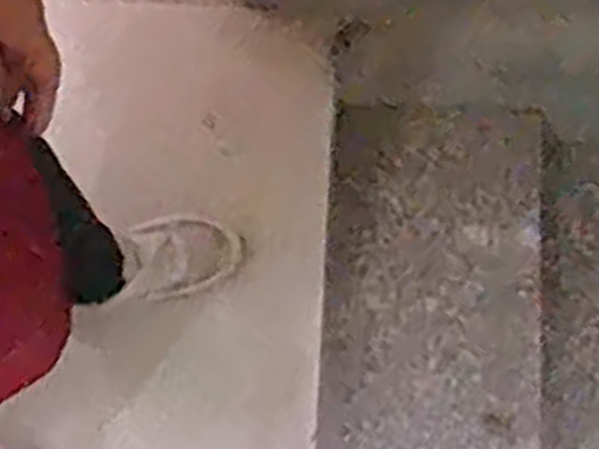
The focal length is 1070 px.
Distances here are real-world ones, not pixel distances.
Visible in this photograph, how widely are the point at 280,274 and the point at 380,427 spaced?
0.727ft

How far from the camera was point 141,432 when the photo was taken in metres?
1.147

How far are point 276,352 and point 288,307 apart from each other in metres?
0.059

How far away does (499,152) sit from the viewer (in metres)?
1.316

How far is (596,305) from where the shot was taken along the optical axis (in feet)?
4.628

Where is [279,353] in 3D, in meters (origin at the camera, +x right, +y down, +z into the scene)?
(-0.023, 0.148, 1.225)

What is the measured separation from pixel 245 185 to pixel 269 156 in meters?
0.048

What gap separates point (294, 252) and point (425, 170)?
0.641 feet

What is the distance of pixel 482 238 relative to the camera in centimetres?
130.4

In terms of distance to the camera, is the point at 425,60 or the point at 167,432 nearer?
the point at 167,432

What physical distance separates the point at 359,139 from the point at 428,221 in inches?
5.25

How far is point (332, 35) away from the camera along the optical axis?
1300 millimetres

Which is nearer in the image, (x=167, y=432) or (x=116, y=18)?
(x=167, y=432)

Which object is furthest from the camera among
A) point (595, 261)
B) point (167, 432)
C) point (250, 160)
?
point (595, 261)

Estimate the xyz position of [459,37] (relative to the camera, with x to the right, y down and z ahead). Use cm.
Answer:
(19.5, -22.8, 128.9)

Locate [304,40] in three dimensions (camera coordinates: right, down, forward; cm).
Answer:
(0.7, -22.5, 129.9)

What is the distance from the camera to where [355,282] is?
1.297m

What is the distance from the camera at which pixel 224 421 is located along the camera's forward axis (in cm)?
117.2

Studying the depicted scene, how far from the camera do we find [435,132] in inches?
51.64

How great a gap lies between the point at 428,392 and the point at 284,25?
0.478 metres

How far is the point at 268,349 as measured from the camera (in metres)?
1.222

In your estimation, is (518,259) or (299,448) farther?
(518,259)

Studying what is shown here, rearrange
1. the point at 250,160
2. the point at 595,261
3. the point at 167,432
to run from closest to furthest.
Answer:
the point at 167,432 < the point at 250,160 < the point at 595,261
